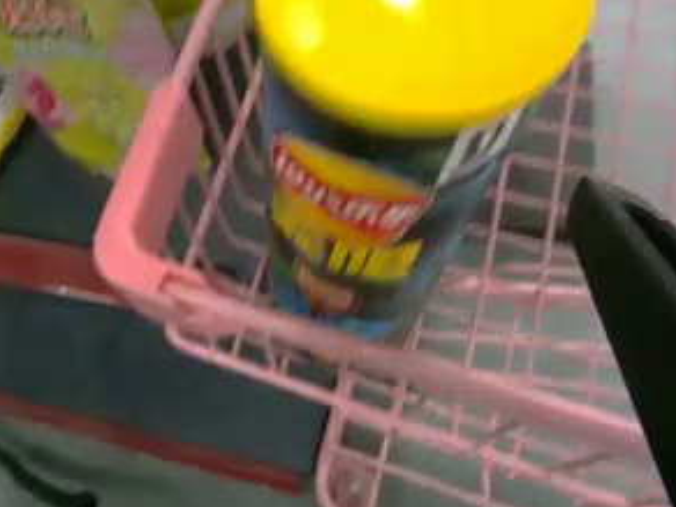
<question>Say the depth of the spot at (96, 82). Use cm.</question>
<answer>around 43.3 cm</answer>
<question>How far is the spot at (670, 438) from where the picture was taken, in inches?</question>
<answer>around 4.1 in</answer>
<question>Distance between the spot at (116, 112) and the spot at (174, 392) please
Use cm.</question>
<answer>around 48.7 cm</answer>
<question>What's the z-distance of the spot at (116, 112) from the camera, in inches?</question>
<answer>around 17.6 in</answer>
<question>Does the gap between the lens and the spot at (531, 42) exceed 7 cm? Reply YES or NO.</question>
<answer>YES</answer>
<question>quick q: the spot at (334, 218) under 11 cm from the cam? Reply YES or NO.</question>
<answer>NO</answer>
